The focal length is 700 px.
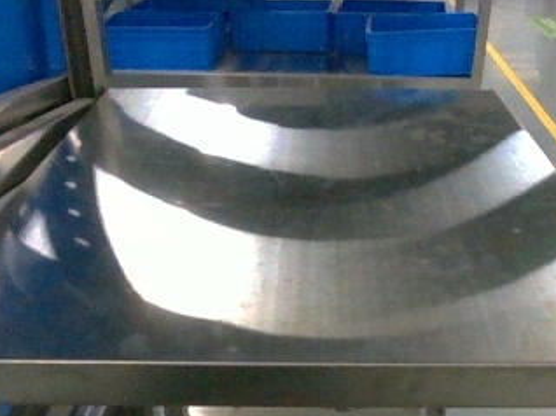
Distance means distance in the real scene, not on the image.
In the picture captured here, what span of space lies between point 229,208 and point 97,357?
0.773 feet

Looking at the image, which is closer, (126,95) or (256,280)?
(256,280)

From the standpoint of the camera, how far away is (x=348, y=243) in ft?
1.905

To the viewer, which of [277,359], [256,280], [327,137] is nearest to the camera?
[277,359]

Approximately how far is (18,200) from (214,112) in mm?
305

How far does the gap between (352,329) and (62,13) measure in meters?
0.670

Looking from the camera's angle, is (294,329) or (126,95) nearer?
(294,329)

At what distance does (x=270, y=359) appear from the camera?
44.4 centimetres

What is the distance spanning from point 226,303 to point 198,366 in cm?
7.4

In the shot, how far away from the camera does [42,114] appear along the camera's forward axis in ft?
3.014

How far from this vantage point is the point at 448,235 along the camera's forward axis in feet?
1.939

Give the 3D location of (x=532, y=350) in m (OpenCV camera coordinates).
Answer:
(0.164, 0.092, 0.440)

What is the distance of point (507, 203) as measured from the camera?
644mm

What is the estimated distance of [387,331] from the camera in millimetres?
466

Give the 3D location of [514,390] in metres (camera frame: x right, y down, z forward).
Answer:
(0.151, 0.117, 0.434)

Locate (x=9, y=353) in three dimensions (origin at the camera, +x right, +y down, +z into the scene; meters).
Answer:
(-0.174, 0.095, 0.455)

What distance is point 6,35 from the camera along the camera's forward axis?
2.946 feet

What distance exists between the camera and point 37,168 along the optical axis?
75.3 centimetres

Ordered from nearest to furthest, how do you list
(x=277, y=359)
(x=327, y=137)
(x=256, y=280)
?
(x=277, y=359) → (x=256, y=280) → (x=327, y=137)

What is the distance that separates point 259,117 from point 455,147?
9.83 inches

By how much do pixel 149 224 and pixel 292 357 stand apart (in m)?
0.236

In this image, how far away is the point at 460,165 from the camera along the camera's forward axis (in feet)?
2.422
